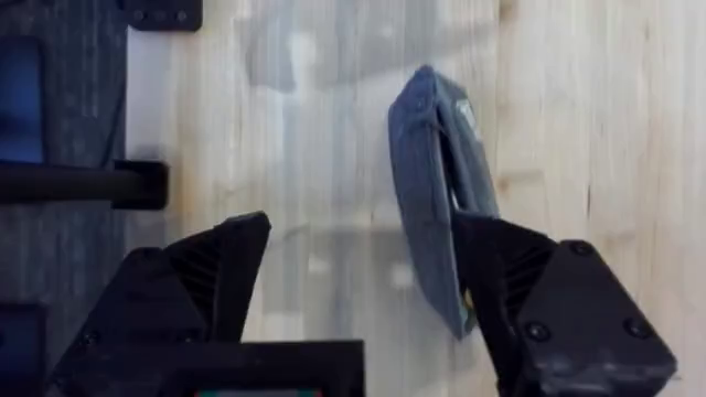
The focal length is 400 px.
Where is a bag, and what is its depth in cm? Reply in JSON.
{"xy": [435, 189], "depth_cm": 30.4}
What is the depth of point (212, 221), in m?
0.387
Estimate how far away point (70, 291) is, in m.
1.201
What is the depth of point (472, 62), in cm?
39.0
